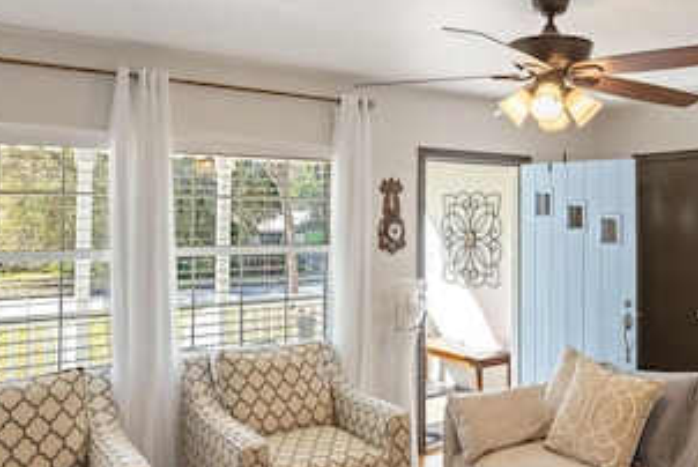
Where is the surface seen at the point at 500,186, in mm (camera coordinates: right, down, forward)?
(1374, -426, 6126)

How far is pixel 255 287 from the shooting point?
412 centimetres

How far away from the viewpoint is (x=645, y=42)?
3093 millimetres

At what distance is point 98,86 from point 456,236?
139 inches

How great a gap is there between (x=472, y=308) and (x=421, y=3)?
3.81m

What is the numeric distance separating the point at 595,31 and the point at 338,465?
227cm

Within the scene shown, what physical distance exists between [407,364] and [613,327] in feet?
4.50

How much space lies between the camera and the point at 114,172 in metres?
3.52

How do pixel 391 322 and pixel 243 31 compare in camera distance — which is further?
pixel 391 322

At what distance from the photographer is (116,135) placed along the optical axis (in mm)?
3525

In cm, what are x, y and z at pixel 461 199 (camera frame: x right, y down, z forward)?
(103, -30, 618)

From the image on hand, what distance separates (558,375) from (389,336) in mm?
1217

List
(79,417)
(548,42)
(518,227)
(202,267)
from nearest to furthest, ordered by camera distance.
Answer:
1. (548,42)
2. (79,417)
3. (202,267)
4. (518,227)

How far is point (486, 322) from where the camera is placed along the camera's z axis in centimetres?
612

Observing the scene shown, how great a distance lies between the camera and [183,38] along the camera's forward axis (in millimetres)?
3463

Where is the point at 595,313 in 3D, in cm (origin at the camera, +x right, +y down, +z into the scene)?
(167, 54, 452)

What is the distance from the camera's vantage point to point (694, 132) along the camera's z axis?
4.44 meters

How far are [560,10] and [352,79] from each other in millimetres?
1874

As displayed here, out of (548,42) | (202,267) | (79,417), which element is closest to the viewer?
(548,42)

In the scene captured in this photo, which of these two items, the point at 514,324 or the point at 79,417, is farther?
the point at 514,324

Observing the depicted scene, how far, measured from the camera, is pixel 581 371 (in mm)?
3251

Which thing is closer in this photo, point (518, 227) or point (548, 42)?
point (548, 42)

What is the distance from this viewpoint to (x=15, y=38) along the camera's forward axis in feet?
11.2
